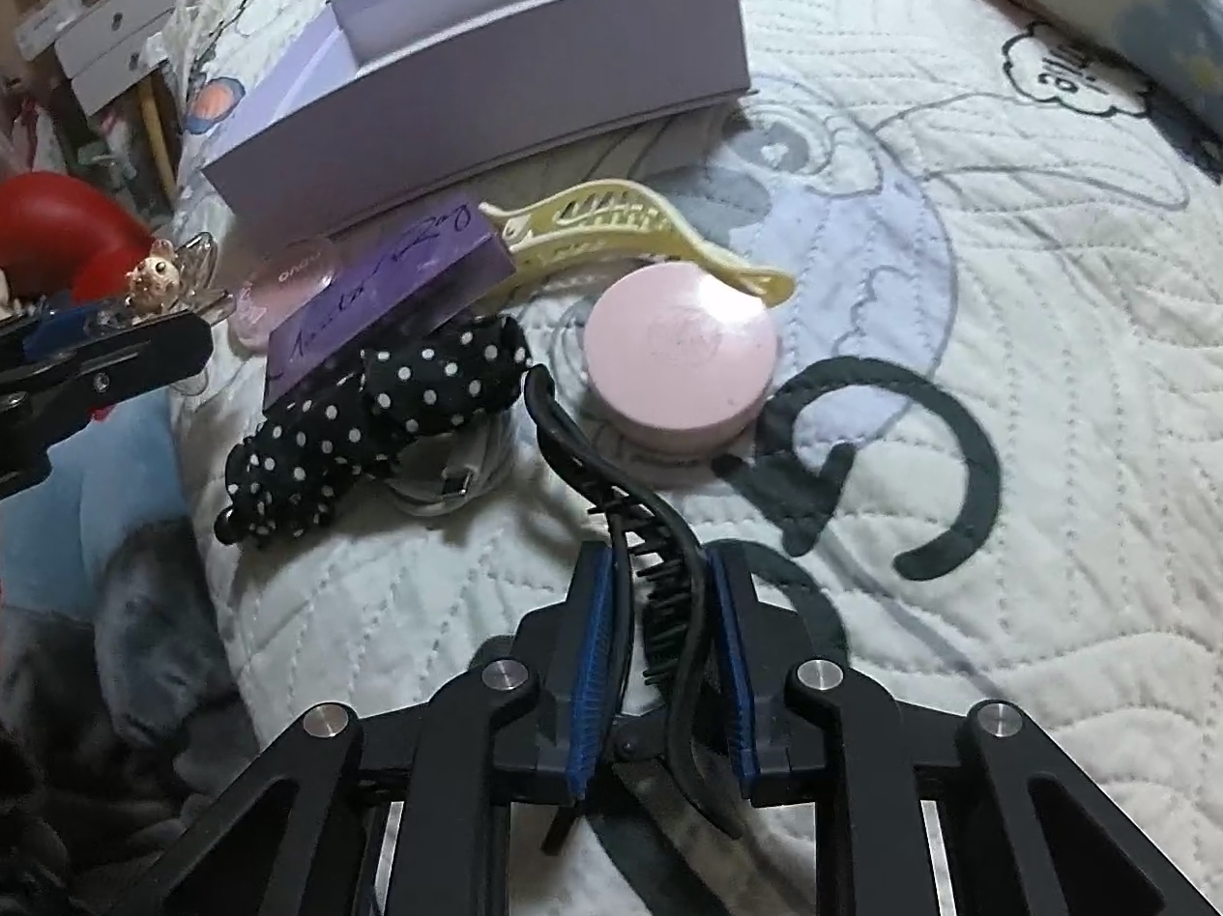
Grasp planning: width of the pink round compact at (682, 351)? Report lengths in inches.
2.0 in
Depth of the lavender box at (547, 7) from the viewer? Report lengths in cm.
16.5 cm
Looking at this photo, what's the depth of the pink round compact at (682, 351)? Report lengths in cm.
14.9 cm
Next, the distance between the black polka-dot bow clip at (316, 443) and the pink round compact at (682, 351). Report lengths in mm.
96 mm
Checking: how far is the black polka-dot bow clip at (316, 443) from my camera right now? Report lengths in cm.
13.1 cm
